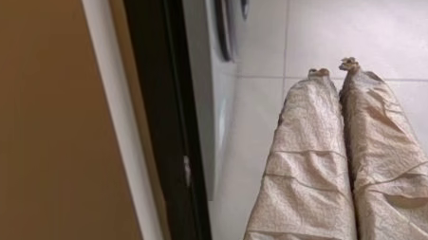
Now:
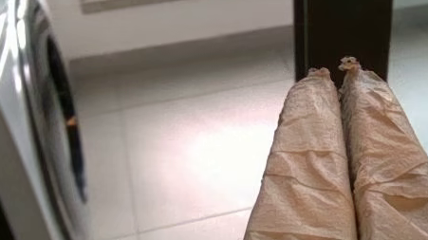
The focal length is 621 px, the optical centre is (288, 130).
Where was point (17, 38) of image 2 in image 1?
out of view
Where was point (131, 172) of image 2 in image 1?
[289, 23]
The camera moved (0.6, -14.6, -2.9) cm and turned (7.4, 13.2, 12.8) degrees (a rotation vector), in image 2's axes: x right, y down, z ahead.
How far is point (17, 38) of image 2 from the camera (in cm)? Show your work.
In image 1: out of view, so can't triangulate
Estimated depth: about 96.9 cm
